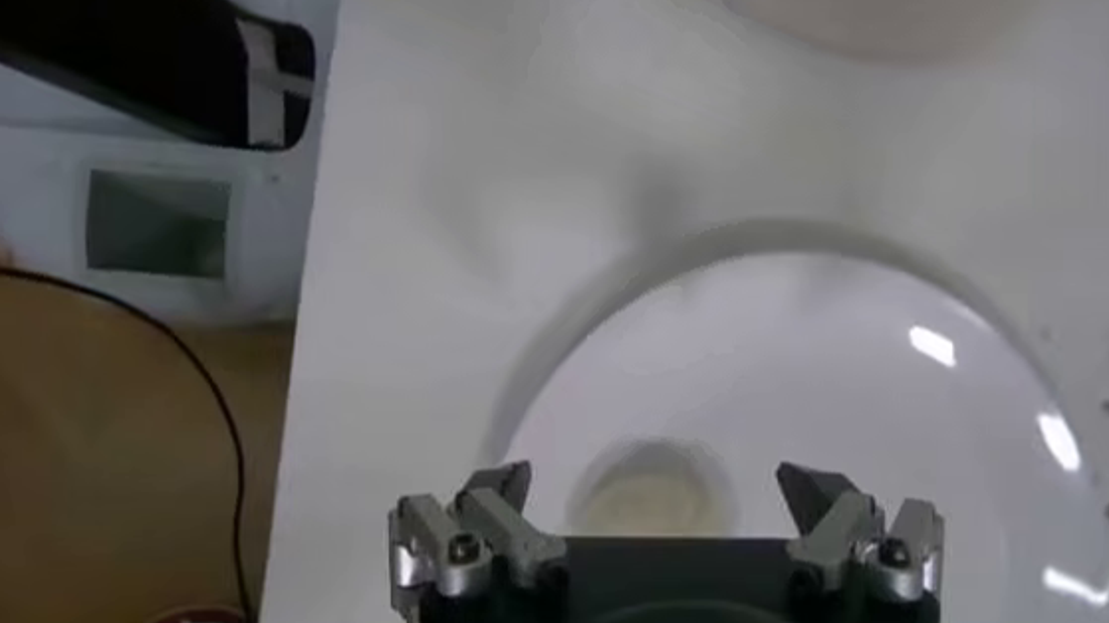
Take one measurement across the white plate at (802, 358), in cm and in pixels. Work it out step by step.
Real span ≈ 29.0 cm
Opposite edges: (582, 345), (1106, 548)
Span in the image = √((1106 − 582)² + (548 − 345)²) = 562 px
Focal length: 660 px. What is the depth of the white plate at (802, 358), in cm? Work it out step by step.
Depth = focal length × real span / span in the image = 660 × 29.0 / 562 = 34.1 cm
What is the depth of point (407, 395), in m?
0.325
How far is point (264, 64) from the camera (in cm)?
80.9
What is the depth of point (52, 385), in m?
1.026
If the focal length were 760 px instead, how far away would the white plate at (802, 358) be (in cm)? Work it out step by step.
Depth = focal length × real span / span in the image = 760 × 29.0 / 562 = 39.2 cm
